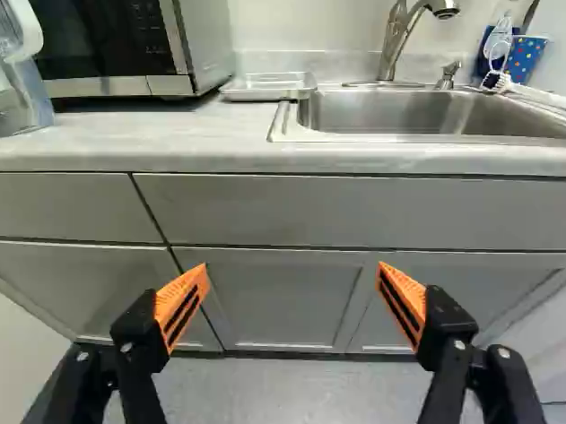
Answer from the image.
- distance from camera to the spot at x=134, y=195: 35 cm
- camera distance the spot at x=401, y=120 minus the spot at x=192, y=226: 30 cm
- farther item, the spot at x=454, y=46 vs the spot at x=212, y=12: the spot at x=454, y=46
- line length the spot at x=516, y=321 to the spot at x=454, y=46: 86 cm
- camera depth of the spot at x=516, y=321: 52 cm
- the spot at x=237, y=288 observed depth: 50 cm
